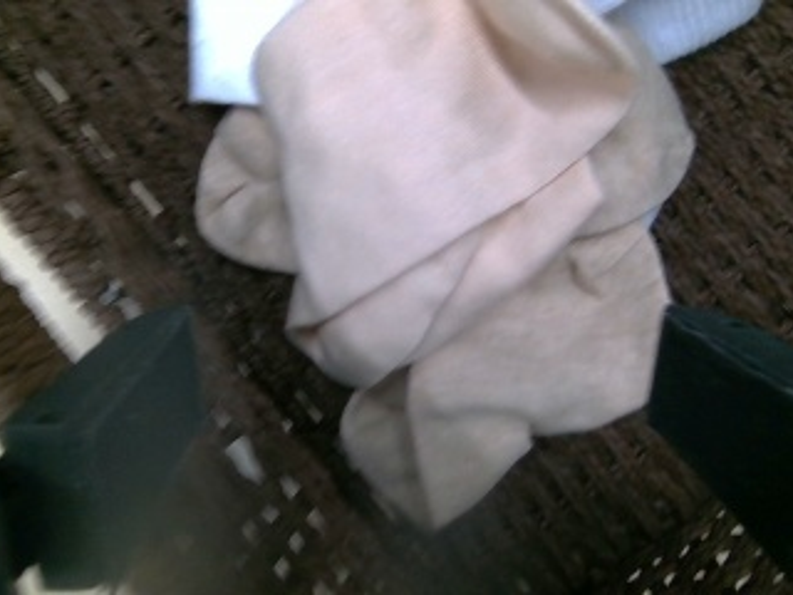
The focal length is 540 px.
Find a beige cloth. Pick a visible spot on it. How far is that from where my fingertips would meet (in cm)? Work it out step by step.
Where the fingertips would meet: pixel (416, 328), depth ≈ 11.2 cm
Beige cloth: pixel (444, 197), depth ≈ 15.8 cm
Ahead = object depth - fingertip depth = 15.8 - 11.2 = 4.6 cm
Right of the fingertips ≈ 1.2 cm
Down from the fingertips ≈ -3.6 cm
Total distance = sqrt(ahead^2 + right^2 + down^2) = sqrt(4.6^2 + 1.2^2 + (-3.6)^2) = 6.0 cm
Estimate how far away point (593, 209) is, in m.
0.158
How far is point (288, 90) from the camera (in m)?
0.157
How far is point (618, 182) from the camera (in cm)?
16.0
